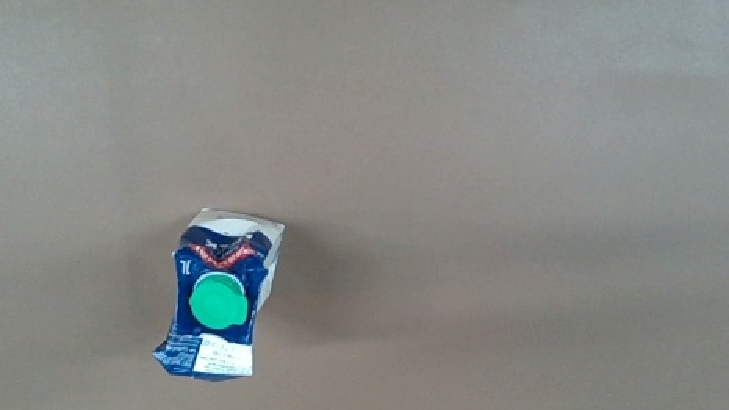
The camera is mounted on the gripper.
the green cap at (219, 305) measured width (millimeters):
34
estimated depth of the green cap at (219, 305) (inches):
14.4
